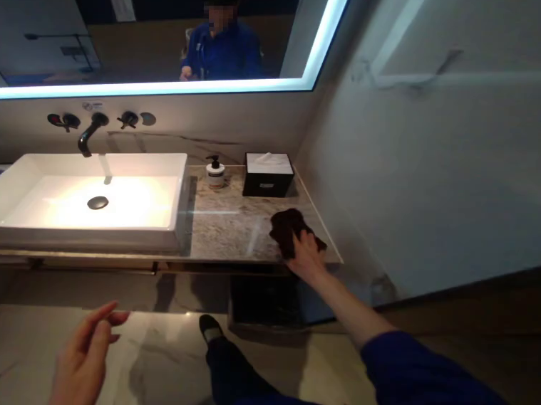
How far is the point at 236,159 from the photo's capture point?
94.0cm

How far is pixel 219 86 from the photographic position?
2.077 ft

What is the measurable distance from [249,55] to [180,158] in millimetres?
989

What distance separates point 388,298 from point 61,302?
64.36 inches

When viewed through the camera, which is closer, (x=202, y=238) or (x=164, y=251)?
(x=164, y=251)

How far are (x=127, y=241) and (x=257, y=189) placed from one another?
46.7cm

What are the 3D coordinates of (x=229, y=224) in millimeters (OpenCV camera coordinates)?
(-126, 92, 727)

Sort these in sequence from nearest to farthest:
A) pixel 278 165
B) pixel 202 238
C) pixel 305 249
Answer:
pixel 305 249 → pixel 202 238 → pixel 278 165

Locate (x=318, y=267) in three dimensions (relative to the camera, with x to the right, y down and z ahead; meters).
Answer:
(0.087, 0.171, 0.522)

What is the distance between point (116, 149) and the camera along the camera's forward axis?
0.77m

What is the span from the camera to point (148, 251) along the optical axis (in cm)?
59.4

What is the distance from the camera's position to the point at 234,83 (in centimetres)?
62.3

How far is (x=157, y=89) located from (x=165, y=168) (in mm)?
342

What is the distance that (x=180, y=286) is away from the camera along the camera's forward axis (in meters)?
1.27

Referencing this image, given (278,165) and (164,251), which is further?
(278,165)

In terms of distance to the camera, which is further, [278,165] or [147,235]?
[278,165]

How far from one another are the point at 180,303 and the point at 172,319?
0.10 metres

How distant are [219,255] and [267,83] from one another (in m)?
0.66

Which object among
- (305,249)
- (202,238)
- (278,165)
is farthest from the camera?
(278,165)

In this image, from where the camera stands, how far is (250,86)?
2.043 feet

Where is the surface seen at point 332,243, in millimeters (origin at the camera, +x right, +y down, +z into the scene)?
(161, 148, 739)

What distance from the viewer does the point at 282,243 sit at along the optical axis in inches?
21.53

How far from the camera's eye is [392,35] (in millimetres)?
569
